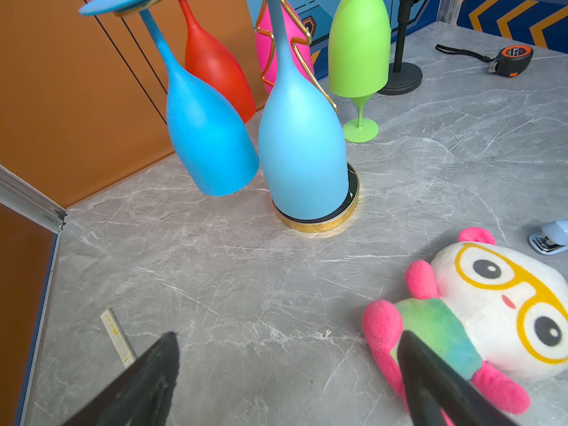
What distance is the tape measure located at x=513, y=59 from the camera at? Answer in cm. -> 45.6 centimetres.
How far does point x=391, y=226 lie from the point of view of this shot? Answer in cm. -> 36.0 centimetres.
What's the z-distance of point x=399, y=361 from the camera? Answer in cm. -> 9.6 centimetres.
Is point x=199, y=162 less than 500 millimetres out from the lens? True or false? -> True.
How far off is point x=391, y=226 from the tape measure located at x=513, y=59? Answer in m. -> 0.430 metres.
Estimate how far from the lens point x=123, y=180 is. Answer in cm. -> 59.0 centimetres.
